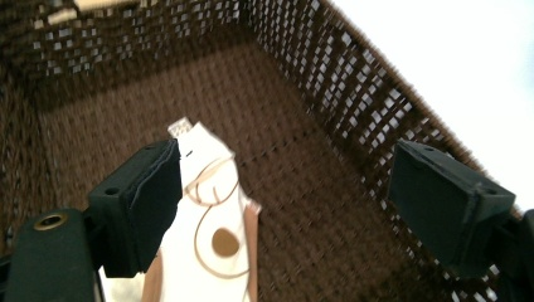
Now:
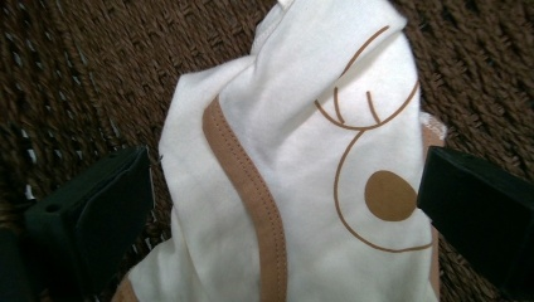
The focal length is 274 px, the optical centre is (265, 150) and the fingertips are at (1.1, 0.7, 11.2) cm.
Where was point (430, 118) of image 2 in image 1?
[251, 202]
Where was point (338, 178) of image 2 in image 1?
[197, 232]
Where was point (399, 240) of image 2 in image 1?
[230, 269]
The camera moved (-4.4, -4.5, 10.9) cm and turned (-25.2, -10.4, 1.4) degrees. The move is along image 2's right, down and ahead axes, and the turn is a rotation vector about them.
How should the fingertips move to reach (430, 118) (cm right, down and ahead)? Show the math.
In image 1: (251, 202)
Lens distortion: small
With the camera's turn undone = (251, 202) rotated by (25.2, 10.4, -1.4) degrees = (302, 79)
Shift in x = 302 - 430 = -128 px
Pixels from centre = 302 - 265 = 37 px
Depth = (focal length · move right - pixels from centre · move ahead) / shift = (274 · (-4.4) - 37 · 10.9) / (-128) = (-1205.6 - 403.3) / (-128) = -1608.9 / (-128) = 12.6 cm
Right of the camera = (x - centre x) · depth / focal length = (430 - 265) · 12.6 / 274 = 7.6 cm
Down from the camera = (y - centre y) · depth / focal length = (118 - 150) · 12.6 / 274 = -1.5 cm
Offset = (right, down, depth) - fingertips = (7.6, -1.5, 12.6) - (1.1, 0.7, 11.2) = (6.5, -2.2, 1.4) cm
Between the fingers? no
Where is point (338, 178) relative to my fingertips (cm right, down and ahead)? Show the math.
In image 1: (197, 232)
Lens distortion: small
With the camera's turn undone = (197, 232) rotated by (25.2, 10.4, -1.4) degrees = (251, 109)
Shift in x = 251 - 338 = -87 px
Pixels from centre = 251 - 265 = -14 px
Depth = (focal length · move right - pixels from centre · move ahead) / shift = (274 · (-4.4) - (-14) · 10.9) / (-87) = (-1205.6 - (-152.6)) / (-87) = -1053 / (-87) = 12.1 cm
Right of the camera = (x - centre x) · depth / focal length = (338 - 265) · 12.1 / 274 = 3.2 cm
Down from the camera = (y - centre y) · depth / focal length = (178 - 150) · 12.1 / 274 = 1.2 cm
Offset = (right, down, depth) - fingertips = (3.2, 1.2, 12.1) - (1.1, 0.7, 11.2) = (2.1, 0.5, 0.9) cm
Between the fingers? maybe
